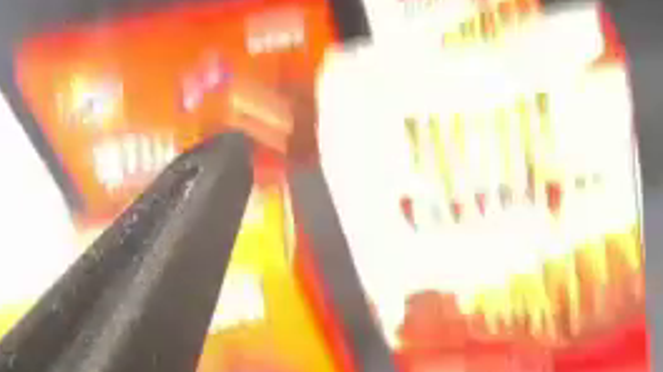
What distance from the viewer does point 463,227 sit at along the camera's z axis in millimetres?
243

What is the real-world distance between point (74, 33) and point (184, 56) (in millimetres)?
56

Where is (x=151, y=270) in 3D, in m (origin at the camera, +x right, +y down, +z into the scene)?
(-0.018, 0.009, 0.094)

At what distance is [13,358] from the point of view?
8.5cm

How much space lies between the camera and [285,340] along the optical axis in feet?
0.894

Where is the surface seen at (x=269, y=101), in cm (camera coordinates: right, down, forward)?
(-2.9, -4.4, 45.8)

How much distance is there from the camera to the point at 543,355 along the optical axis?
27.6cm

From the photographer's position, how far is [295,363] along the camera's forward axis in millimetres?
278

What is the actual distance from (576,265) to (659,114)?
8.64 inches

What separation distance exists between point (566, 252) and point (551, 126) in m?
0.047

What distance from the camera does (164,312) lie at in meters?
0.096

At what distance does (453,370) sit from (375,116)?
0.343ft

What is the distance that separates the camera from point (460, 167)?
0.755 feet

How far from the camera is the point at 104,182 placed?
0.479 metres

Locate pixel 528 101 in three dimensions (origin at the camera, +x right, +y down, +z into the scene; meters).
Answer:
(0.052, -0.023, 0.217)

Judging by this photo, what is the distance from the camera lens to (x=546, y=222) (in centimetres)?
24.2
